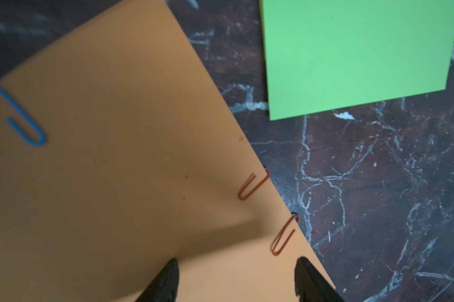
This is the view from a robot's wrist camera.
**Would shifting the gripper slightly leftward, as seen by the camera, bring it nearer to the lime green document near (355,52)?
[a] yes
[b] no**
[b]

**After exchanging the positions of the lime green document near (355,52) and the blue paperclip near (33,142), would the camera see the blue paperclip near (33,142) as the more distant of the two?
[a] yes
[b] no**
[a]

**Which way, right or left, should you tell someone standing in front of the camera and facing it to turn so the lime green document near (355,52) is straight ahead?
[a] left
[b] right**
[a]

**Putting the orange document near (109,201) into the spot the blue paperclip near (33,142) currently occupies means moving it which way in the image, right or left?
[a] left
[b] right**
[a]

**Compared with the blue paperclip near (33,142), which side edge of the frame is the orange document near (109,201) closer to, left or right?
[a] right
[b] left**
[a]

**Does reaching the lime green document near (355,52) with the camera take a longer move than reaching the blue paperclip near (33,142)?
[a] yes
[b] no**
[a]

